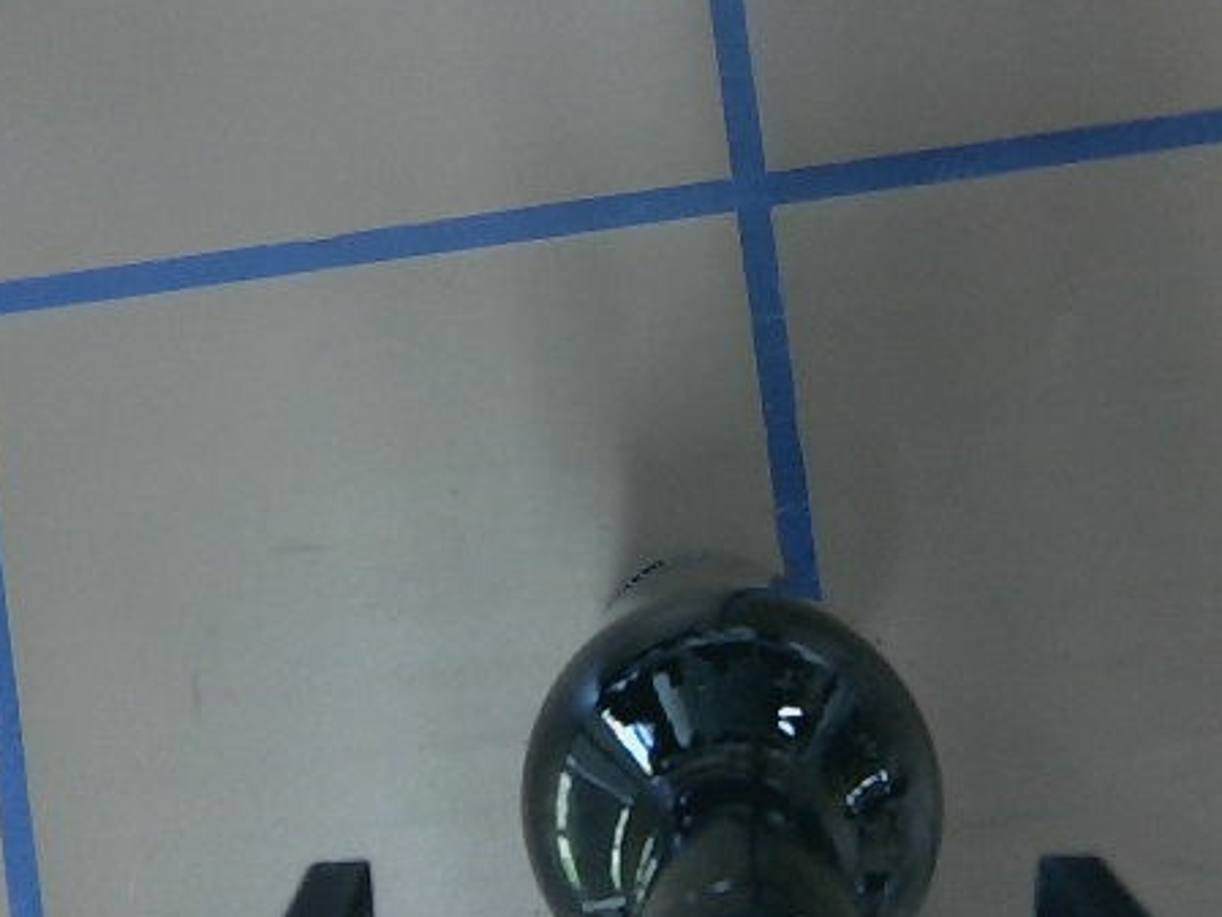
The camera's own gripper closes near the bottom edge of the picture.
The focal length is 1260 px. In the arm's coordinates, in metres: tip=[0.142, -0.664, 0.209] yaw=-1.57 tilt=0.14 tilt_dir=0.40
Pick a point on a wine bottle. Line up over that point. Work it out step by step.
Wine bottle: at (730, 746)
Where the gripper would land: (698, 902)
Offset right in the image ≈ 0.006 m
Offset up in the image ≈ 0.014 m
Image right, in the arm's axes = (cos(yaw), sin(yaw)) = (cos(-1.57), sin(-1.57)) = (0.001, -1.000)
Image up, in the arm's axes = (-sin(yaw), cos(yaw)) = (1.000, 0.001)
Move = offset right × image right + offset up × image up = 0.006 × (0.001, -1.000) + 0.014 × (1.000, 0.001) = (0.014, -0.006) m
Goal = tip + move = (0.142, -0.664) + (0.014, -0.006) = (0.156, -0.670) m
Distance to move = √(0.014² + (-0.006)²) = 0.015 m
Lined up already (within 0.02 m)? 0.015 < 0.02, so yes
